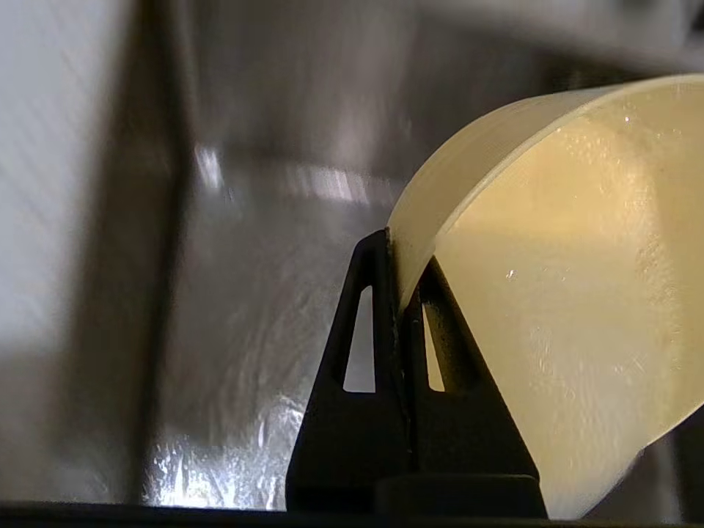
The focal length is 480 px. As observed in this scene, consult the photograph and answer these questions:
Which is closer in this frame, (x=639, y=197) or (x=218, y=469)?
(x=639, y=197)

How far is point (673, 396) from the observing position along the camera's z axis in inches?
6.73

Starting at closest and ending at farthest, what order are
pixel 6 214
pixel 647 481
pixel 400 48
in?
pixel 6 214
pixel 400 48
pixel 647 481

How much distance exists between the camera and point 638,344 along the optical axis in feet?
0.582

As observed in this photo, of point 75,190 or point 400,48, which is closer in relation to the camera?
point 75,190

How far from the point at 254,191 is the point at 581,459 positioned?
31.2 cm

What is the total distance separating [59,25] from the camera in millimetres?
179

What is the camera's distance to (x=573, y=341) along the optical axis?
0.580 ft

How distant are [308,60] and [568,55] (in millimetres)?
156

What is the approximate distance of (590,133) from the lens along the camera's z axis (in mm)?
160

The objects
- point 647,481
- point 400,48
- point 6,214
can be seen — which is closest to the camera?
point 6,214

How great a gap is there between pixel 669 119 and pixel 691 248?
0.051 meters

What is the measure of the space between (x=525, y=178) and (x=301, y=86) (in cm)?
19.8

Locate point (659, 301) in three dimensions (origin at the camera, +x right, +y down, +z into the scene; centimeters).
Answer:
(11.4, 1.4, 17.8)

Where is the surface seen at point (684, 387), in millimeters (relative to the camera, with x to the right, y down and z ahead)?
(118, 44, 169)

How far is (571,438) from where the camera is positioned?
16.7 cm

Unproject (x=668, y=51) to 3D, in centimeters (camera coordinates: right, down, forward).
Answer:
(19.6, -13.1, 29.9)

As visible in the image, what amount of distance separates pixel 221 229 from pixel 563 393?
303 millimetres

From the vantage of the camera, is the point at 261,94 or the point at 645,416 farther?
the point at 261,94

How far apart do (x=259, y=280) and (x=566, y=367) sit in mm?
269

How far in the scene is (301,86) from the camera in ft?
1.045

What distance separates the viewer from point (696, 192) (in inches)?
6.42

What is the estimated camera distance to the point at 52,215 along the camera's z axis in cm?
16.0
